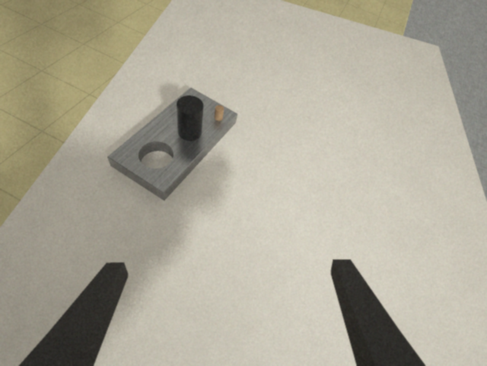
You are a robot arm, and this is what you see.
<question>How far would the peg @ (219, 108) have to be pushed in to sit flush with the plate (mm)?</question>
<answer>11 millimeters</answer>
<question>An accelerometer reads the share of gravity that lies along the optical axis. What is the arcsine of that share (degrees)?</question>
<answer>57°</answer>
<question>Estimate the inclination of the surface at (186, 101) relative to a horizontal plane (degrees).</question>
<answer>0°</answer>
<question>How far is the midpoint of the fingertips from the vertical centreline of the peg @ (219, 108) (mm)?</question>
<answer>153 millimeters</answer>
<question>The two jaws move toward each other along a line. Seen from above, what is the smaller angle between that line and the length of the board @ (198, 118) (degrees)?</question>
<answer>59°</answer>
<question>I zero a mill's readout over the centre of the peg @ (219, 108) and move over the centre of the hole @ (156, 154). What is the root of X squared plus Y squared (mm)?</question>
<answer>67 millimeters</answer>
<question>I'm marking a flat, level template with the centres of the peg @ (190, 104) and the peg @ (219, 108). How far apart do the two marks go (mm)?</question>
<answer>31 millimeters</answer>
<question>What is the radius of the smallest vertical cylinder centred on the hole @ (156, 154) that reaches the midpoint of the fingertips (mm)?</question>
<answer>117 millimeters</answer>
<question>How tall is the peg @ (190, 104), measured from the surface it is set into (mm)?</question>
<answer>31 millimeters</answer>
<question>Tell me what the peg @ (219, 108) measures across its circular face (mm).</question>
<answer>8 millimeters</answer>
